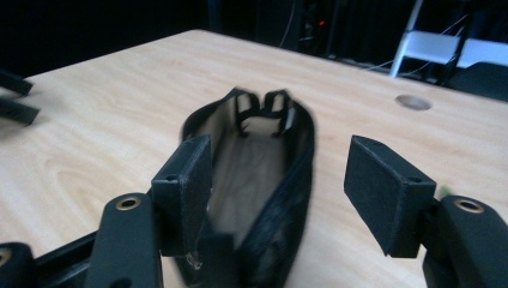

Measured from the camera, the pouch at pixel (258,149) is thirty centimetres away.
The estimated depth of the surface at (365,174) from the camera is nine centimetres.
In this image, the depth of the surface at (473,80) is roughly eighty-nine centimetres.
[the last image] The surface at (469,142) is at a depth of thirty-two centimetres.
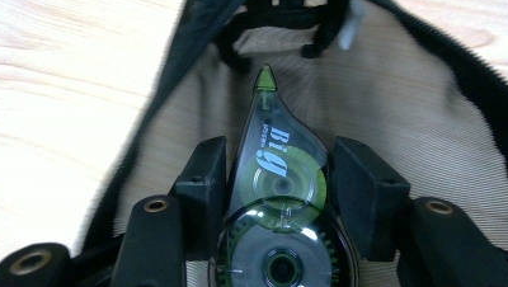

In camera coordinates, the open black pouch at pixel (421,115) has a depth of fourteen centimetres.
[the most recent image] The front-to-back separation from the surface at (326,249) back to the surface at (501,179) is five centimetres.
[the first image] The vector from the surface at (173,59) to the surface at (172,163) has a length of fifty centimetres.
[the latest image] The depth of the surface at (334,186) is nine centimetres.
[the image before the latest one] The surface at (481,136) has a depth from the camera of thirty-three centimetres.
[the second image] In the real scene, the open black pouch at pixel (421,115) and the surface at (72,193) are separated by nineteen centimetres, point to point.
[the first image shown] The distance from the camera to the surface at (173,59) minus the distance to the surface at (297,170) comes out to thirty-six centimetres.
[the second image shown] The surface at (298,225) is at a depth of nine centimetres.
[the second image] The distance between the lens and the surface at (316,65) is sixteen centimetres.
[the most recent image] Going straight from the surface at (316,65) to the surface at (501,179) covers eleven centimetres.
